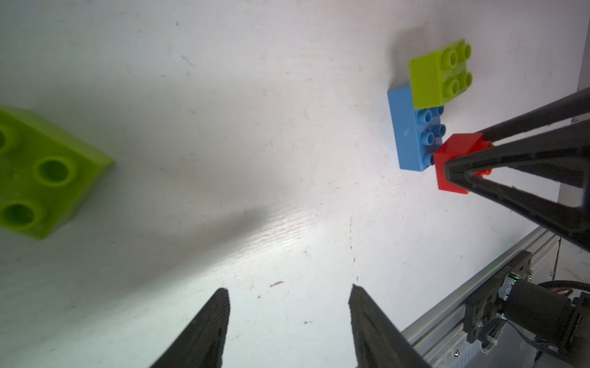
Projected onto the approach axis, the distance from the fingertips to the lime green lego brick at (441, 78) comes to 0.08 meters.
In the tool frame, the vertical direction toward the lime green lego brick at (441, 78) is up.
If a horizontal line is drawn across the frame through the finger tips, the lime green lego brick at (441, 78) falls above it.
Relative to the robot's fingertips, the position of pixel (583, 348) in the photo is lower.
